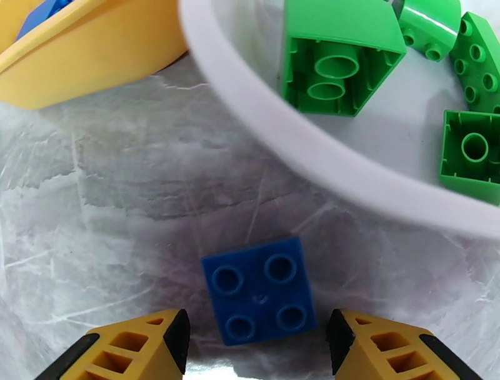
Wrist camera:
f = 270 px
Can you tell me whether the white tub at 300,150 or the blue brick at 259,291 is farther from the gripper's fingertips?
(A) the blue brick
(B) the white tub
B
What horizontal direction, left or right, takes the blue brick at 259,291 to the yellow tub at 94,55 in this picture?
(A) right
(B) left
B
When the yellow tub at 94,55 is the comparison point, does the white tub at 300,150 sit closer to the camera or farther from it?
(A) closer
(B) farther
A
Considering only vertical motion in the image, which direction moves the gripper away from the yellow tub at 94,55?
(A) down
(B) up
A
